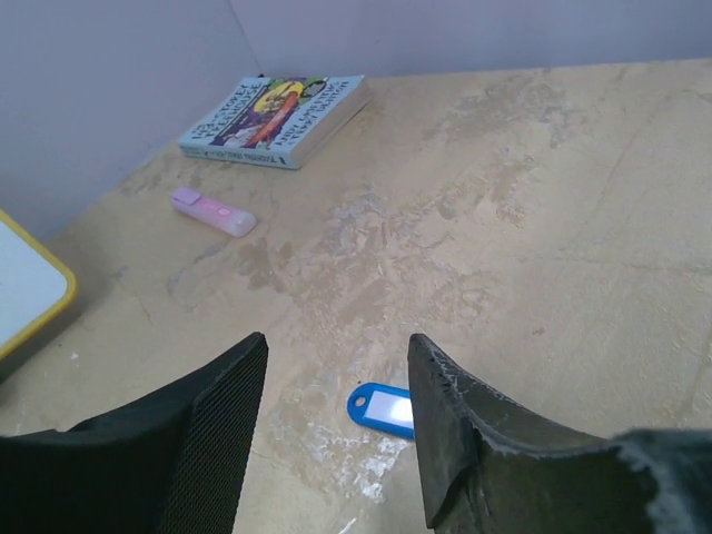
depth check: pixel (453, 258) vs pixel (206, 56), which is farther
Pixel (206, 56)
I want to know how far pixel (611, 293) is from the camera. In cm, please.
21.5cm
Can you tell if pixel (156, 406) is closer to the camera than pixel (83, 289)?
Yes
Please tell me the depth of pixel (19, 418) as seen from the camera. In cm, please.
28.5cm
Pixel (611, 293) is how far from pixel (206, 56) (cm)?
59.9cm
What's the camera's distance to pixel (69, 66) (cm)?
47.4cm
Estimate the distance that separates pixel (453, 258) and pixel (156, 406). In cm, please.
20.8cm
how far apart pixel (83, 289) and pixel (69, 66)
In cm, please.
27.6cm
